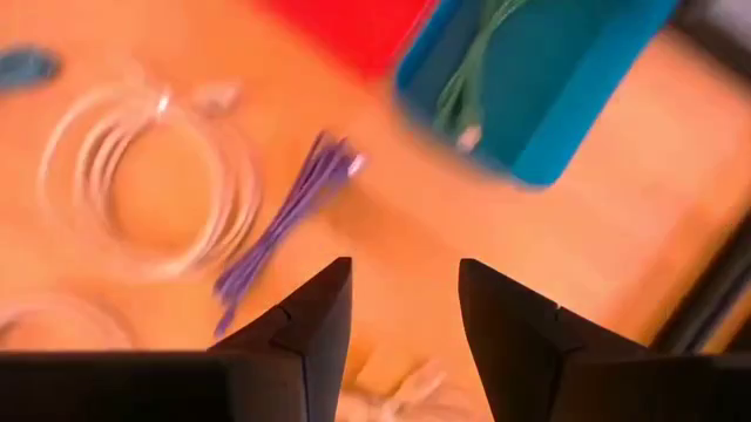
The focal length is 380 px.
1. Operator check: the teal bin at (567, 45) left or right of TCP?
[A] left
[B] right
B
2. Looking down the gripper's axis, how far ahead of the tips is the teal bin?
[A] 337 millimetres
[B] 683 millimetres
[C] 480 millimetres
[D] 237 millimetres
D
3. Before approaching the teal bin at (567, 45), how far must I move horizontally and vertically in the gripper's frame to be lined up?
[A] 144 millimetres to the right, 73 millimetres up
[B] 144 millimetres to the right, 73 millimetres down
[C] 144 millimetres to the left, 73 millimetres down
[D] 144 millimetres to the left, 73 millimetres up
A
